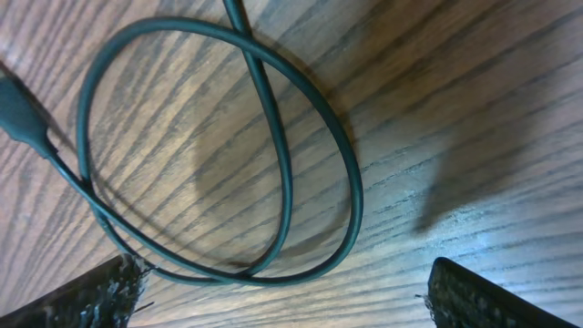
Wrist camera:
The range from the camera to the spot at (35,24) is 0.12 m.
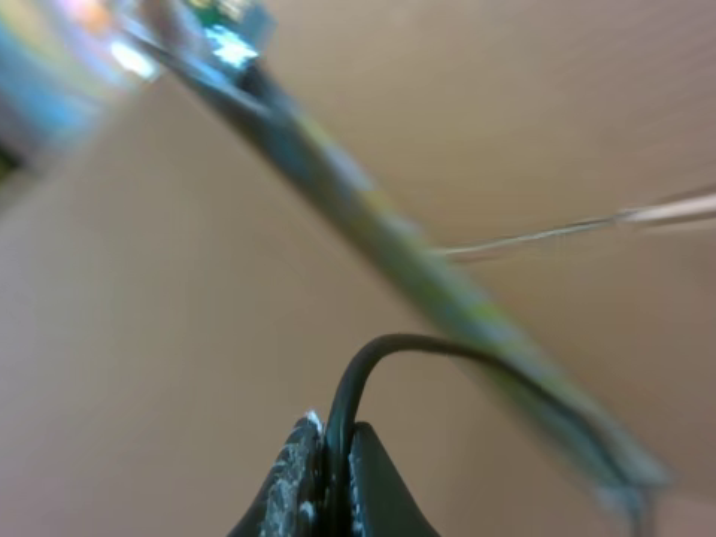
The range from the camera to the spot at (246,476) is 0.40 m.
